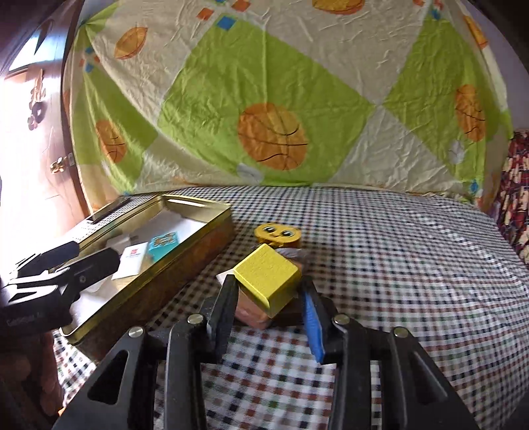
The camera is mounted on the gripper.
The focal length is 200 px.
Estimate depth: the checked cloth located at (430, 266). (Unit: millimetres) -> 211 millimetres.
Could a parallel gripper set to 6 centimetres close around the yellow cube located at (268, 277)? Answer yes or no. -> Yes.
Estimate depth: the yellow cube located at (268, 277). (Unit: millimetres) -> 102 millimetres.
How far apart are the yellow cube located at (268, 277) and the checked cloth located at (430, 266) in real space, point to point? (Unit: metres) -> 0.254 metres.
